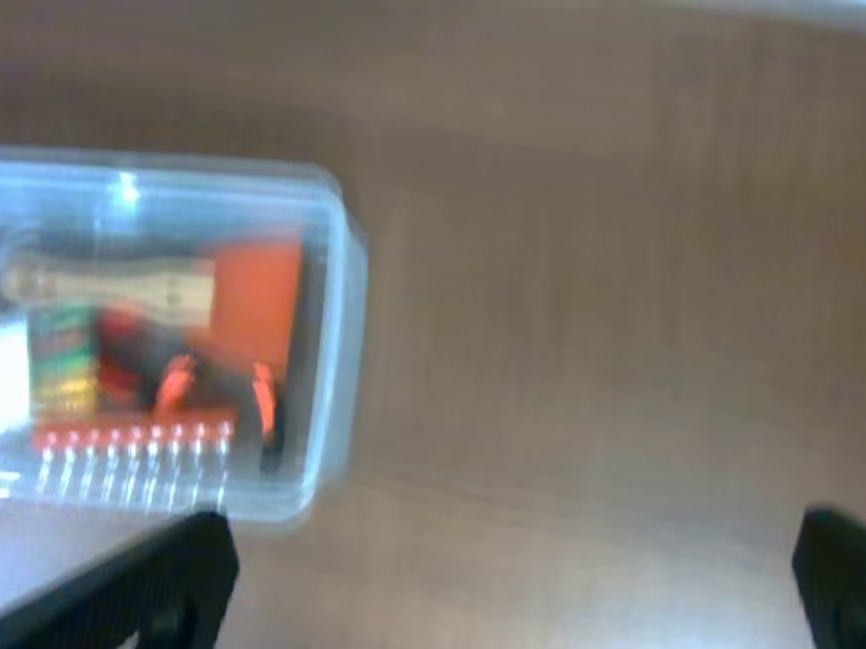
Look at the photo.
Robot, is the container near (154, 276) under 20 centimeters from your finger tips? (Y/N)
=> N
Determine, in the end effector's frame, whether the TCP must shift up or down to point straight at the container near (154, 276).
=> down
